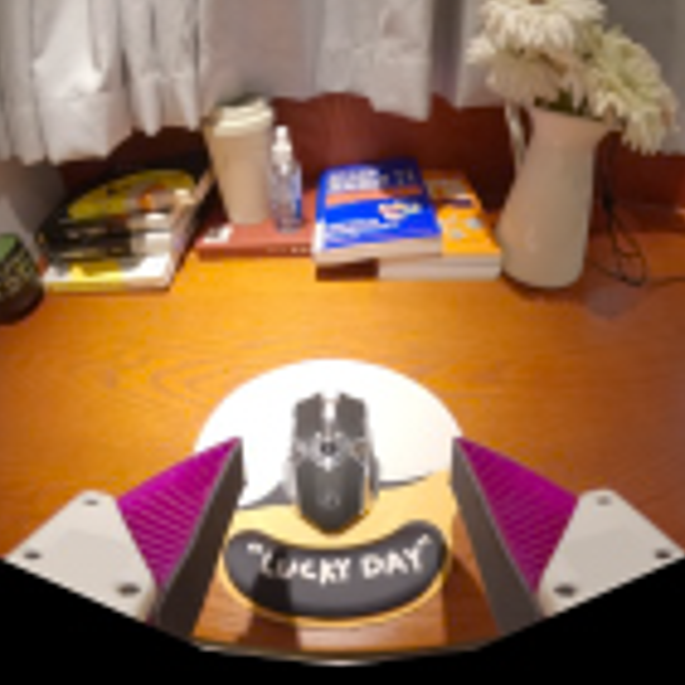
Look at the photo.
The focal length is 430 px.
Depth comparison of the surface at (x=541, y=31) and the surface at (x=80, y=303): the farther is the surface at (x=80, y=303).
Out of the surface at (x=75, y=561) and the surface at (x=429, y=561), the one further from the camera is the surface at (x=429, y=561).
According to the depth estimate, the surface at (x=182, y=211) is 50.7 cm from the camera.
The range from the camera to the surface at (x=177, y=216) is 49.7 cm.
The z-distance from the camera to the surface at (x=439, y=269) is 48.7 cm.
